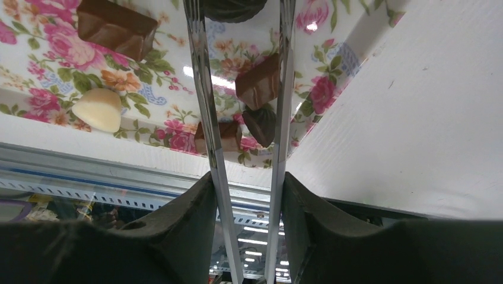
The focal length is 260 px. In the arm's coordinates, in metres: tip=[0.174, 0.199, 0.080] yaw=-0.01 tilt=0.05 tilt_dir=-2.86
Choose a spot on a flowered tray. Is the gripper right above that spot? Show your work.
Flowered tray: at (54, 65)
Where the gripper would land: (252, 121)
Gap right in the picture: about -0.131 m
Gap up in the picture: about 0.031 m
Picture right, in the arm's axes = (cos(yaw), sin(yaw)) = (cos(-0.01), sin(-0.01)) = (1.000, -0.010)
Picture up, in the arm's axes = (-sin(yaw), cos(yaw)) = (0.010, 1.000)
Move = gap right * picture right + gap up * picture up = -0.131 * (1.000, -0.010) + 0.031 * (0.010, 1.000) = (-0.131, 0.032) m
New position = tip + move = (0.174, 0.199) + (-0.131, 0.032) = (0.043, 0.231) m
Length of the move = sqrt((-0.131)^2 + 0.032^2) = 0.135 m
Lined up (within 0.02 m)? 0.135 >= 0.02, so no
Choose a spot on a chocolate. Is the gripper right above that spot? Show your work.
Chocolate: at (115, 28)
Where the gripper would land: (252, 121)
Gap right in the picture: about -0.071 m
Gap up in the picture: about 0.064 m
Picture right, in the arm's axes = (cos(yaw), sin(yaw)) = (cos(-0.01), sin(-0.01)) = (1.000, -0.010)
Picture up, in the arm's axes = (-sin(yaw), cos(yaw)) = (0.010, 1.000)
Move = gap right * picture right + gap up * picture up = -0.071 * (1.000, -0.010) + 0.064 * (0.010, 1.000) = (-0.070, 0.065) m
New position = tip + move = (0.174, 0.199) + (-0.070, 0.065) = (0.104, 0.264) m
Length of the move = sqrt((-0.070)^2 + 0.065^2) = 0.096 m
Lined up (within 0.02 m)? 0.096 >= 0.02, so no
